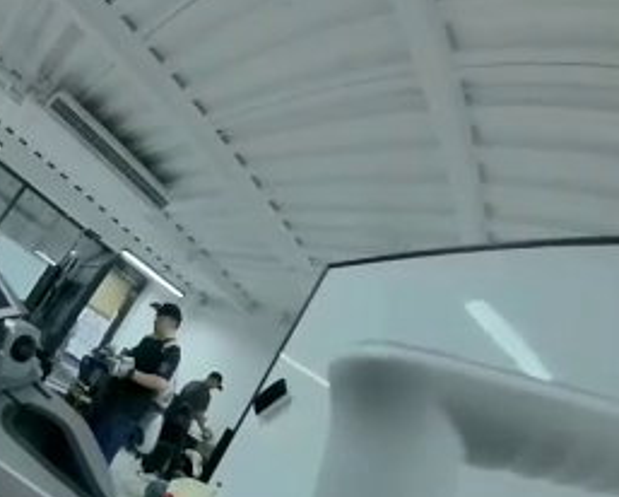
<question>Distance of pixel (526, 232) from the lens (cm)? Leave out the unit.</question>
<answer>220.0</answer>
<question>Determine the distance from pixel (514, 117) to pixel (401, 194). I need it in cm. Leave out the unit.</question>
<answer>92.5</answer>
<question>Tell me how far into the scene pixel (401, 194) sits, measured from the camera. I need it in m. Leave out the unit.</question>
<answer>2.542</answer>
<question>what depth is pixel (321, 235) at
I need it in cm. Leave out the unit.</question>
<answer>337.9</answer>
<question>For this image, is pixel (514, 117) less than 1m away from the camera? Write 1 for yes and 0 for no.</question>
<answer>0</answer>
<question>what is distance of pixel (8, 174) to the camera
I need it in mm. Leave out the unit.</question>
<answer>4095</answer>
